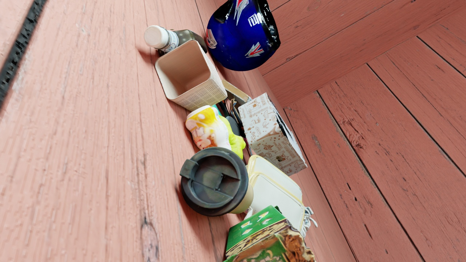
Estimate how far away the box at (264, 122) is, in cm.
82.6
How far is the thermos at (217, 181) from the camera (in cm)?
48.4
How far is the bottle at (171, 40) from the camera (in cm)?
64.4
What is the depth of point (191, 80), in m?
0.58
